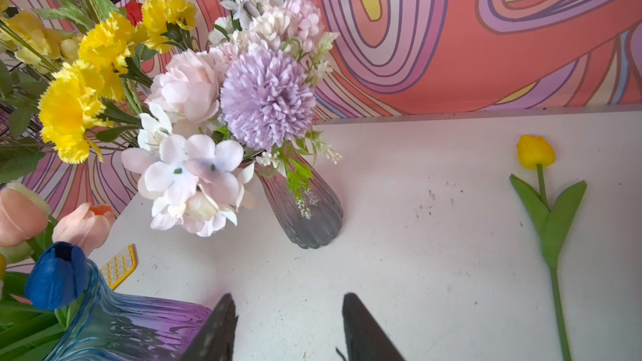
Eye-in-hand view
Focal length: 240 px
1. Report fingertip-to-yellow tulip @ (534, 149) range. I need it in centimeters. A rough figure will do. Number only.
41
